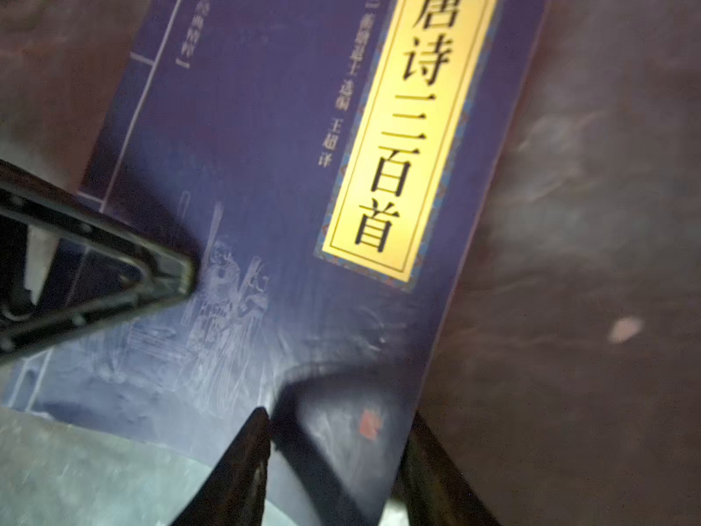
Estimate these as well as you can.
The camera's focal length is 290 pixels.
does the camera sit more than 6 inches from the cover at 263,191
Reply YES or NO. NO.
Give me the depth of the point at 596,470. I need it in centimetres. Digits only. 8.9
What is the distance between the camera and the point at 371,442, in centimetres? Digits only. 8.8
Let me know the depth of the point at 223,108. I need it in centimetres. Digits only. 11.0
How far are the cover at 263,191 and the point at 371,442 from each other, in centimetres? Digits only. 8.4
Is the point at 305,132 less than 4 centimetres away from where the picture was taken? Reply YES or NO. NO.
